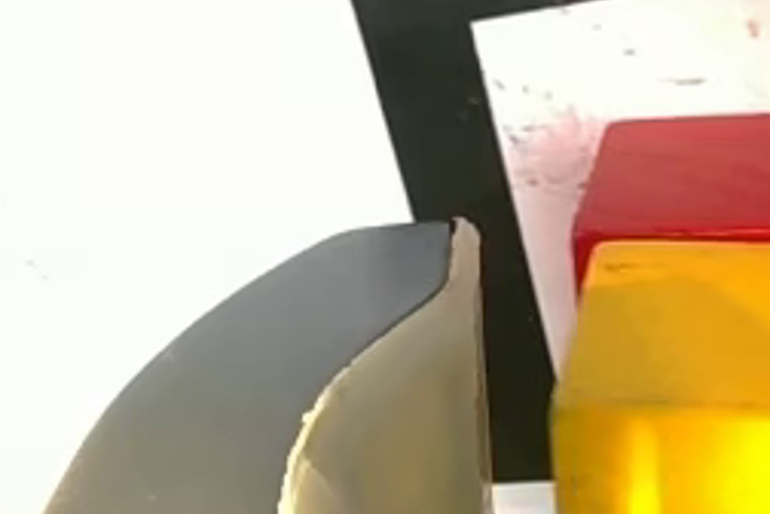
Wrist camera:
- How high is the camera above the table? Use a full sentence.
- The camera is 178 millimeters above the table.
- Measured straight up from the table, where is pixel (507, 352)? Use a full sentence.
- Pixel (507, 352) is 0 millimeters above the table.
